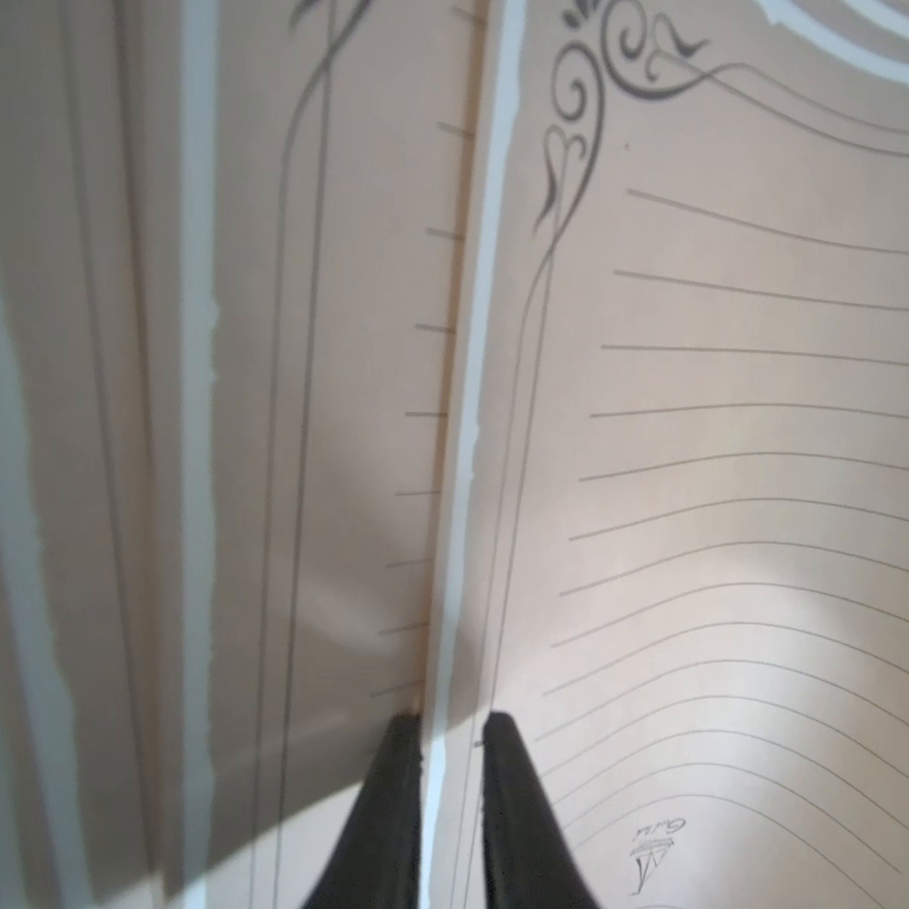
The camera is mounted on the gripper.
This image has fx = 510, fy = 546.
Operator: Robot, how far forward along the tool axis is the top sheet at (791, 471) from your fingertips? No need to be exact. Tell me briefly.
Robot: Something like 46 millimeters.
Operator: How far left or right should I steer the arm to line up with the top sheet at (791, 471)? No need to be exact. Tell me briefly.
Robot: Maybe 83 millimeters right.
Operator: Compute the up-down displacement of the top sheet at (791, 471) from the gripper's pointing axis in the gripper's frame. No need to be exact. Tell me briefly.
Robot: The top sheet at (791, 471) is 28 millimeters up.
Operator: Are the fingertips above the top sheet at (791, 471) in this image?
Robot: No.
